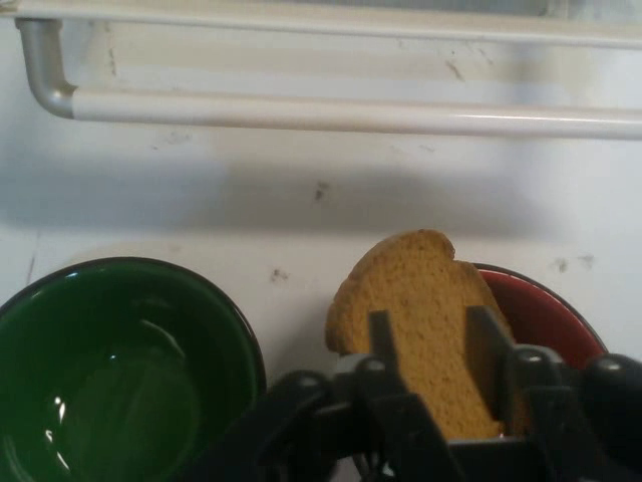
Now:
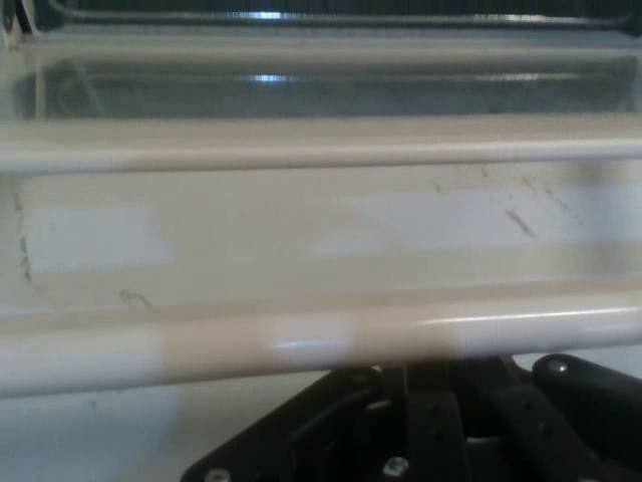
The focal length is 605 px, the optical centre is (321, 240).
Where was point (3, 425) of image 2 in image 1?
[101, 154]
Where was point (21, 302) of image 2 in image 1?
[110, 88]
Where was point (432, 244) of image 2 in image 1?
[388, 79]
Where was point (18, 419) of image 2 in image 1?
[110, 152]
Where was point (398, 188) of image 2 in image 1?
[371, 39]
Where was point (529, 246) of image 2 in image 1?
[457, 87]
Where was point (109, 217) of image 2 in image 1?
[167, 41]
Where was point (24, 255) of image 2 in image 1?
[111, 59]
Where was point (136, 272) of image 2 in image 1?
[184, 78]
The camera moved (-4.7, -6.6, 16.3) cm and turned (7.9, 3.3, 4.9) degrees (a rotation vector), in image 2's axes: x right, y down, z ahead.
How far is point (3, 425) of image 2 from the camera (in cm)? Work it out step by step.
In image 1: (101, 154)
Lens distortion: small
With the camera's turn undone = (101, 154) rotated by (-7.9, -3.3, -4.9) degrees = (59, 258)
Disparity in y = 258 − 425 = -167 px
Pixels from centre = 258 − 240 = 18 px
Depth = (focal length × move down − pixels from centre × move ahead) ÷ disparity = (605 × (-6.6) − 18 × 16.3) ÷ (-167) = (-3993 − 293.4) ÷ (-167) = -4286.4 ÷ (-167) = 25.7 cm
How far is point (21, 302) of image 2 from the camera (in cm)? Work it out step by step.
In image 1: (110, 88)
Lens distortion: small
With the camera's turn undone = (110, 88) rotated by (-7.9, -3.3, -4.9) degrees = (67, 192)
Disparity in y = 192 − 302 = -110 px
Pixels from centre = 192 − 240 = -48 px
Depth = (focal length × move down − pixels from centre × move ahead) ÷ disparity = (605 × (-6.6) − (-48) × 16.3) ÷ (-110) = (-3993 − (-782.4)) ÷ (-110) = -3210.6 ÷ (-110) = 29.2 cm
